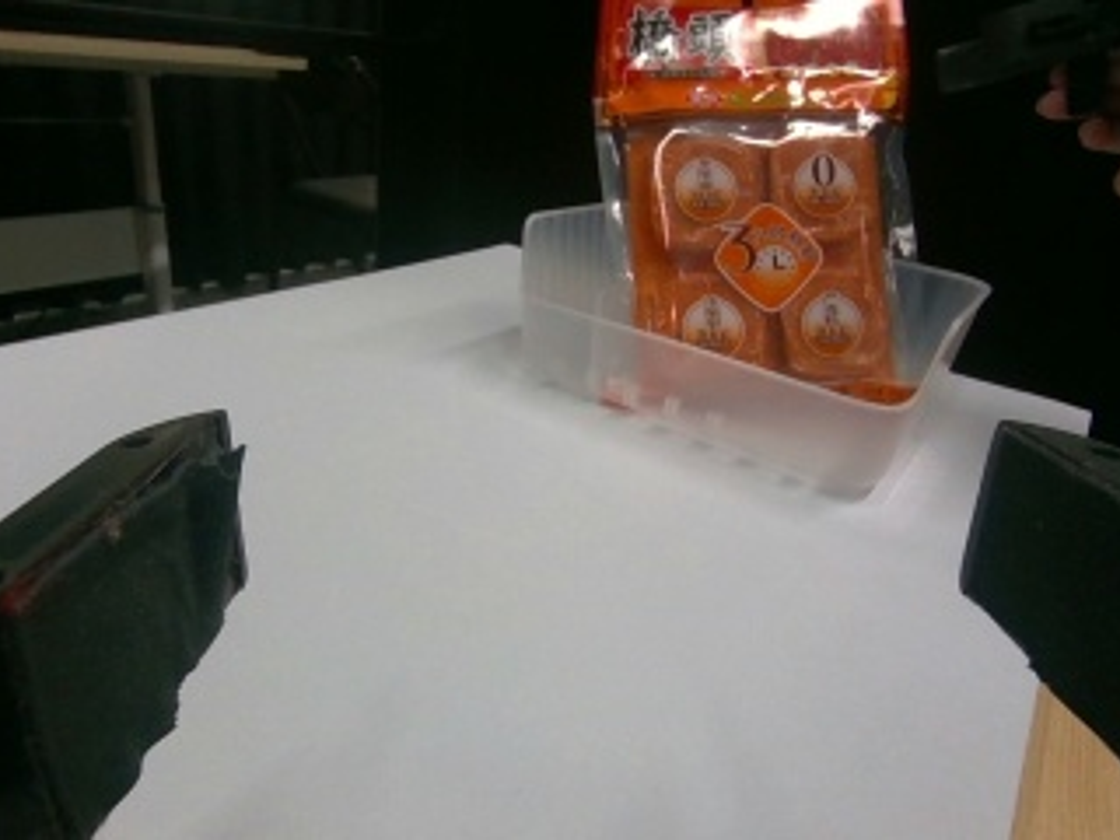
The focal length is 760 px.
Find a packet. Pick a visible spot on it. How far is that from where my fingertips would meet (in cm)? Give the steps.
Where the fingertips would meet: at (596, 471), depth ≈ 11.4 cm
Packet: at (750, 103), depth ≈ 41.2 cm
Ahead = object depth - fingertip depth = 41.2 - 11.4 = 29.8 cm
Right of the fingertips ≈ 10.9 cm
Down from the fingertips ≈ -18.1 cm
Total distance = √(ahead² + right² + down²) = √(29.8² + 10.9² + (-18.1)²) = 36.5 cm
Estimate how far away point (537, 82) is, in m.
1.46
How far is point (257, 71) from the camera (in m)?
1.29
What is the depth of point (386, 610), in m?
0.26
